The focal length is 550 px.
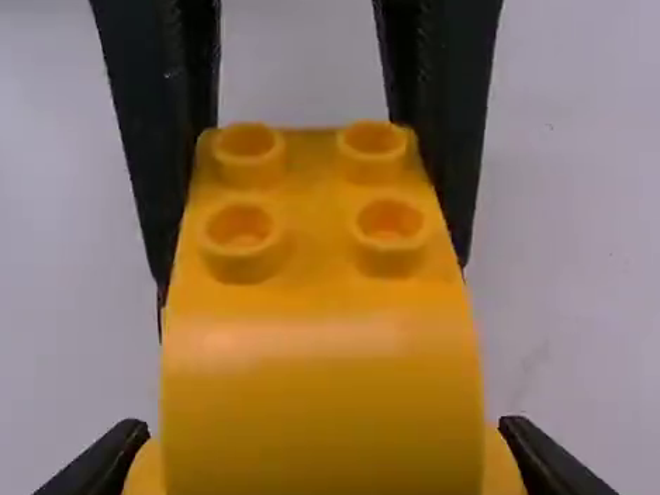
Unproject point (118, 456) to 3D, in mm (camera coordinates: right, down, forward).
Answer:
(-29, 29, 76)

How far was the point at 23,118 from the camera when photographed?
0.20 m

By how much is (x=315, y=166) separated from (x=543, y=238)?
10.0 centimetres

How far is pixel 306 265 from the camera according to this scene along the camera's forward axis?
0.200 feet

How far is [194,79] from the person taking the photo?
0.318ft

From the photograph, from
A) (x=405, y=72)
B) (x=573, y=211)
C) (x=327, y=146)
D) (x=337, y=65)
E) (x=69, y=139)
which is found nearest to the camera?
(x=327, y=146)

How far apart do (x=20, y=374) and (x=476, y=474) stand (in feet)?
0.36

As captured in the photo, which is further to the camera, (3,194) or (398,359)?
(3,194)

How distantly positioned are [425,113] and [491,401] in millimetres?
72

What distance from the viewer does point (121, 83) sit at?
0.07 m

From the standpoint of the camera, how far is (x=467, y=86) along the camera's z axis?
0.230 ft

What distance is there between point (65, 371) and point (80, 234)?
0.04 m

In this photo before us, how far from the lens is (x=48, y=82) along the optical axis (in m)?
0.21

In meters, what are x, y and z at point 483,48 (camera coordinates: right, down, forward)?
(0.019, -0.025, 0.069)

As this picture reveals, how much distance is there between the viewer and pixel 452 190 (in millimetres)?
72

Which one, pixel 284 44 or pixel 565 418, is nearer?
pixel 565 418

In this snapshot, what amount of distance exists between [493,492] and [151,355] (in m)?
0.09

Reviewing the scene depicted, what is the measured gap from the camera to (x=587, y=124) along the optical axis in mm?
192

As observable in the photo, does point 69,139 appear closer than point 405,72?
No

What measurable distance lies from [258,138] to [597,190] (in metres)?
0.13

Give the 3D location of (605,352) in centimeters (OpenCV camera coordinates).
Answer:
(6.4, 2.4, 12.8)

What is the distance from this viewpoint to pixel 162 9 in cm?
6.6

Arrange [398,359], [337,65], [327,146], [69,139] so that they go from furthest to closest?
1. [337,65]
2. [69,139]
3. [327,146]
4. [398,359]
